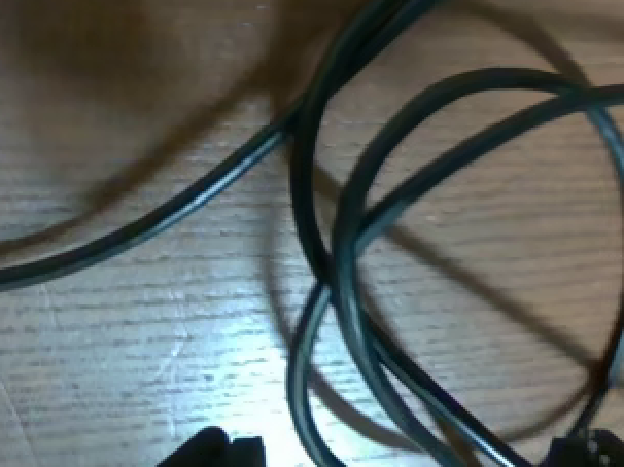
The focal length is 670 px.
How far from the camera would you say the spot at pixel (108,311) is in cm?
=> around 15.7 centimetres
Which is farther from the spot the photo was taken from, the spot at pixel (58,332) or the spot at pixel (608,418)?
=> the spot at pixel (608,418)
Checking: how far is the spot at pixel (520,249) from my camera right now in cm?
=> around 17.0 centimetres
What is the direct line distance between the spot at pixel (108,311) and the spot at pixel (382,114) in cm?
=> around 7.6 centimetres
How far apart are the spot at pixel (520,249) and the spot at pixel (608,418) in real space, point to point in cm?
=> around 6.8 centimetres
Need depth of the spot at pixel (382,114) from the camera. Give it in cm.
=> around 15.3 centimetres
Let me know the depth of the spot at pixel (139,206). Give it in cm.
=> around 15.0 centimetres
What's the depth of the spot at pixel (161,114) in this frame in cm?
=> around 14.5 centimetres
